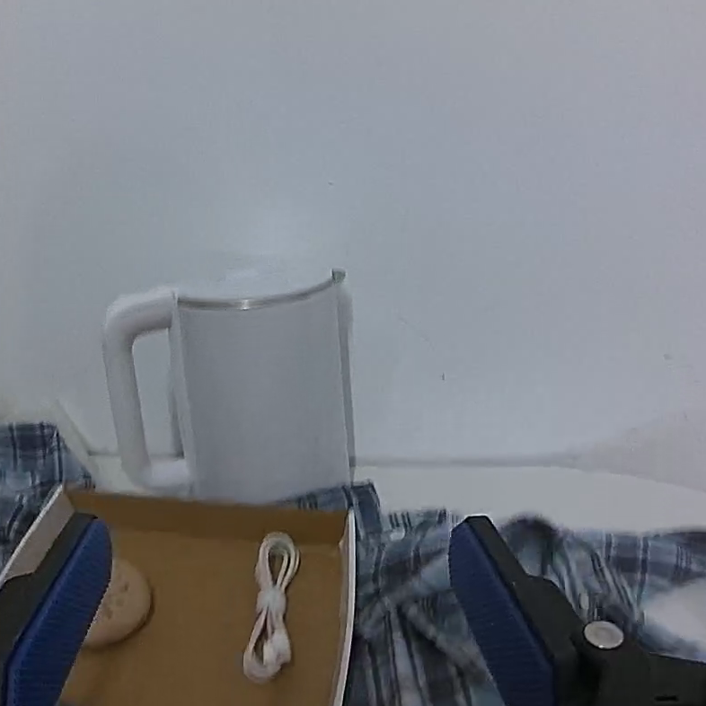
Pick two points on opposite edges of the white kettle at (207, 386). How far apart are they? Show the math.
Physical size ≈ 18.9 cm
Edge pixels: (108, 389), (347, 384)
Size in pixels = √((347 - 108)² + (389 - 384)²) = 239 px
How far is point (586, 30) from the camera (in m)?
0.35
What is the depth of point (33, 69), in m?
0.45
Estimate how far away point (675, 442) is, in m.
0.49
